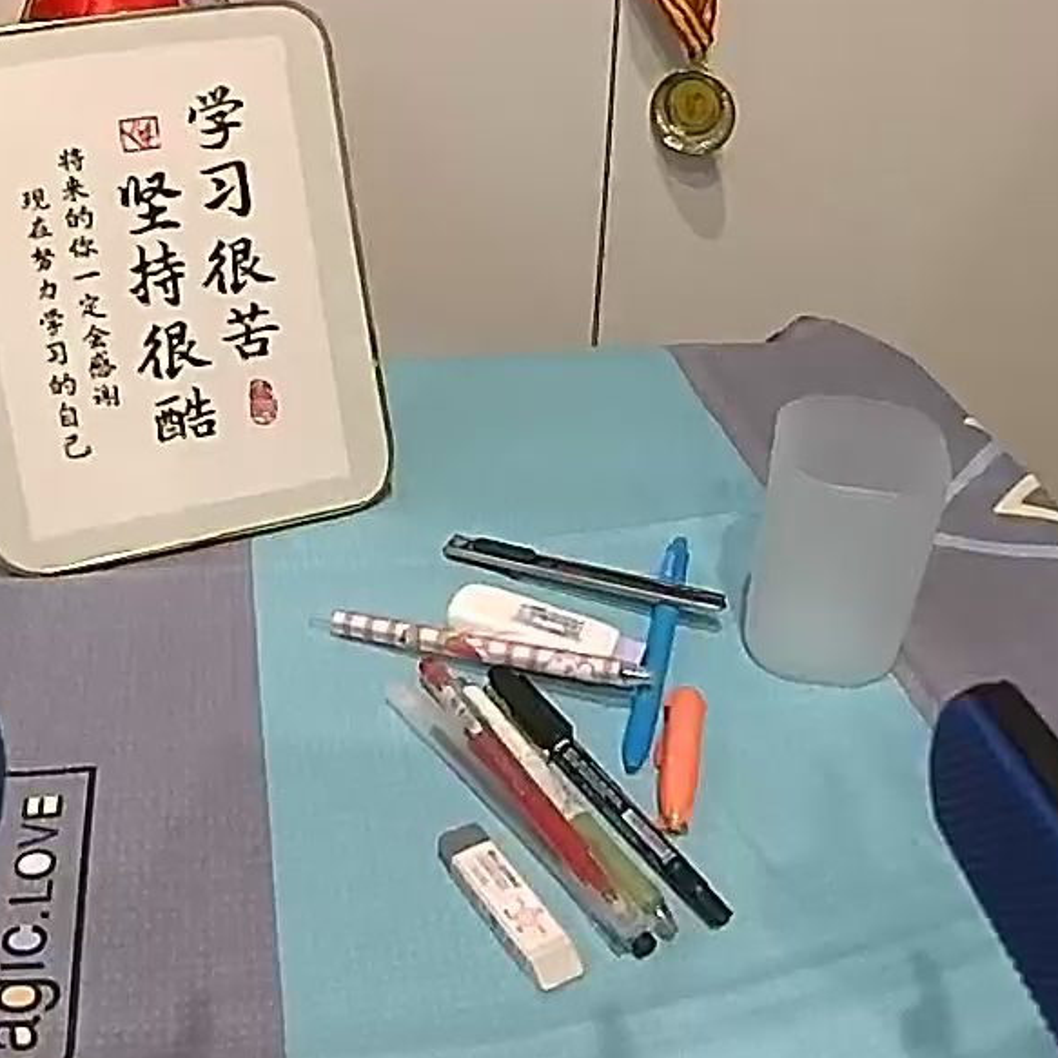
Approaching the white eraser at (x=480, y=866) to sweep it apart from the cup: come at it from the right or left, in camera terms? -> right
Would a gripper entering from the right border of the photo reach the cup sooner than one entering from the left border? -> yes
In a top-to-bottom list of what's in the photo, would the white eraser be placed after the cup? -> yes
